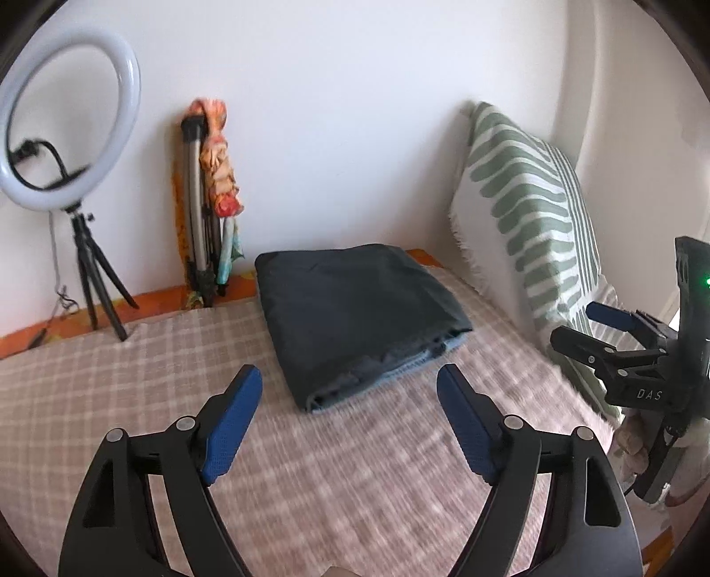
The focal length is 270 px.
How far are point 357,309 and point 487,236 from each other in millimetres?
369

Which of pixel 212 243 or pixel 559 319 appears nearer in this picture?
pixel 212 243

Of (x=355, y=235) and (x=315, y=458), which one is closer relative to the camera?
(x=315, y=458)

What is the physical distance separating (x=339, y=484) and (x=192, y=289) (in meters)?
0.367

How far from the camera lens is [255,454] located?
244 millimetres

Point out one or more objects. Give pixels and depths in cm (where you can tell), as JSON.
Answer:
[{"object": "ring light", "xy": [66, 129]}, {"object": "checked bedspread", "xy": [355, 465], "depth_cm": 25.3}]

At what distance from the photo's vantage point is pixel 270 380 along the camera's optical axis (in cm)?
32.6

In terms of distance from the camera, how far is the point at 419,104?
17.46 inches

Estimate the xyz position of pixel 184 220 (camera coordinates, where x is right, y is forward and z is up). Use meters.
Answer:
(-0.250, 0.343, 0.109)

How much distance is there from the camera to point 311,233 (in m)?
0.519

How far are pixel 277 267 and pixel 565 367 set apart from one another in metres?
0.582

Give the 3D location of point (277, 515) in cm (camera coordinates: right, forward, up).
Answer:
(-7.3, 19.4, -21.7)

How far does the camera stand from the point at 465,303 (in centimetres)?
52.8

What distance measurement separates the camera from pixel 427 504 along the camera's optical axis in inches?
8.63

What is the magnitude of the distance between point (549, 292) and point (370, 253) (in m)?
0.372

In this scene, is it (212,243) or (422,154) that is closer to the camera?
(212,243)

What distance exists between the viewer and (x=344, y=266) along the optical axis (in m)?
0.434

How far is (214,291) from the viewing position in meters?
0.407
